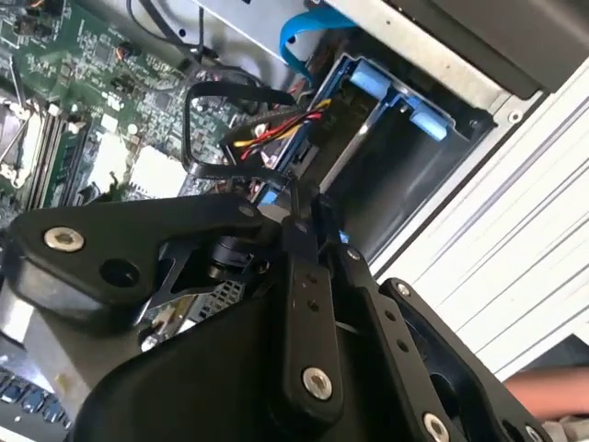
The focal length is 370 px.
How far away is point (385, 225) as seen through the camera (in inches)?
8.01

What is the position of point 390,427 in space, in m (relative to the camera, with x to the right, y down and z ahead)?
(0.018, 0.039, 0.067)

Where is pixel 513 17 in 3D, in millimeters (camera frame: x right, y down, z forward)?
(77, -70, 126)

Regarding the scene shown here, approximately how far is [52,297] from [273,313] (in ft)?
0.14

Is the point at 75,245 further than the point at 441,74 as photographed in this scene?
No

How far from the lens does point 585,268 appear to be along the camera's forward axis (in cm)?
34.3

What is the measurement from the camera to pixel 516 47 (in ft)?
0.42

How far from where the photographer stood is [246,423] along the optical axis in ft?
0.20

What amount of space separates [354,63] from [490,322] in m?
0.34

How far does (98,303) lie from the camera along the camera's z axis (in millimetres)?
65

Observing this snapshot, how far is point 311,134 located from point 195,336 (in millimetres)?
123

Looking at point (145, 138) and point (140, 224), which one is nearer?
point (140, 224)

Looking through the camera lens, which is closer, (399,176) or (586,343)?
(399,176)

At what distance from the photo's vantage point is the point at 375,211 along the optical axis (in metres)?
0.23

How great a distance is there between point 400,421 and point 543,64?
0.13 m

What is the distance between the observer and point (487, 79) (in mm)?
135

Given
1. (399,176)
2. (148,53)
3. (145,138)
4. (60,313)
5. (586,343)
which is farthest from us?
(586,343)

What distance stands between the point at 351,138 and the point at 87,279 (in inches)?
5.26

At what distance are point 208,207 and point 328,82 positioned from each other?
8.6 centimetres

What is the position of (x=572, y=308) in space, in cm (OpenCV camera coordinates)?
(28.5, 9.1, 36.7)

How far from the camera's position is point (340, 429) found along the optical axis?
0.07 meters

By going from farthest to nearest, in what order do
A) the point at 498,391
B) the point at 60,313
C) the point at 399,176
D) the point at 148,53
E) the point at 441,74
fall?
the point at 148,53 > the point at 399,176 > the point at 441,74 > the point at 498,391 > the point at 60,313

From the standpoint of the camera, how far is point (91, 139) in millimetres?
335
